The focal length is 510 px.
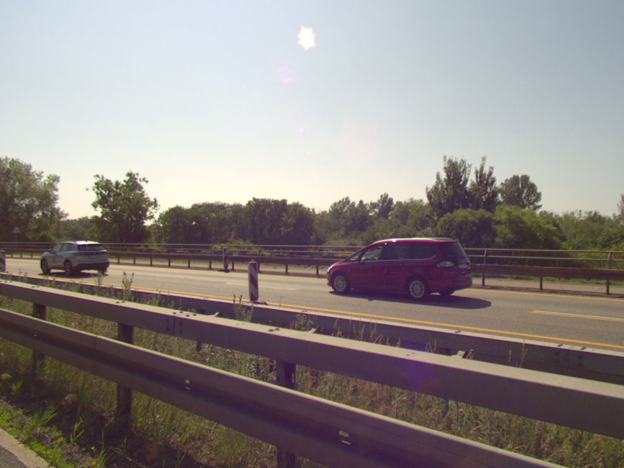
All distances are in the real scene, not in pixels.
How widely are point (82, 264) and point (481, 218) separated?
18907mm

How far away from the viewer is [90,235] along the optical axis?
4905 centimetres

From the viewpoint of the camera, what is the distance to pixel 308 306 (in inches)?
545

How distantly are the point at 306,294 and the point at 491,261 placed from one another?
6.31m

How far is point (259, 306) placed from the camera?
13.7 meters

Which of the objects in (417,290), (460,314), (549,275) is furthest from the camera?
(549,275)

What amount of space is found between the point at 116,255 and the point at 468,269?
56.0ft

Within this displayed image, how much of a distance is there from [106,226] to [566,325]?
142 feet

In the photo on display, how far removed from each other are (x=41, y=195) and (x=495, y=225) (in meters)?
53.9

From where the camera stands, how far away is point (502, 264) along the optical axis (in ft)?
43.0

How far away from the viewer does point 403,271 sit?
47.8 feet

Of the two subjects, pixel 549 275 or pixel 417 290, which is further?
pixel 549 275

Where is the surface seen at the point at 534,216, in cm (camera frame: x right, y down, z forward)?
(1066, -78, 2392)

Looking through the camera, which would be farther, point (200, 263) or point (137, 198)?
point (137, 198)

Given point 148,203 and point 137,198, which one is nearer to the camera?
point 137,198

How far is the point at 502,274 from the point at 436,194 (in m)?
15.0

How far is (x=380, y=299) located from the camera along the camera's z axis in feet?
49.0

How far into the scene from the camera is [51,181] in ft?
211

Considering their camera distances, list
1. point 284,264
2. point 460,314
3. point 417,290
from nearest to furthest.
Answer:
point 460,314, point 417,290, point 284,264

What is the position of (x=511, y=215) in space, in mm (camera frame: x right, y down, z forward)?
(9182, -832, 23025)

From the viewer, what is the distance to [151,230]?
48.0 meters

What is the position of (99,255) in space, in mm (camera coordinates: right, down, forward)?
(-9676, 940, 23496)

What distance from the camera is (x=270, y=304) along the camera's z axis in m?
14.4
